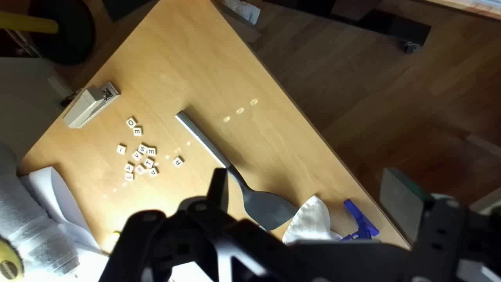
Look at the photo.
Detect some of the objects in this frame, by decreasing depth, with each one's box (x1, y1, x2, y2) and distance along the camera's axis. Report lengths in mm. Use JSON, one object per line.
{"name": "white cloth", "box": [0, 144, 79, 275], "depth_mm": 692}
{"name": "yellow tape measure", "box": [0, 237, 24, 282], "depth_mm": 670}
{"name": "black spatula", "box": [176, 111, 298, 230], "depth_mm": 629}
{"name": "white cloth", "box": [282, 195, 342, 244], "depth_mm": 603}
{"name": "stapler", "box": [63, 81, 120, 128], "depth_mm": 595}

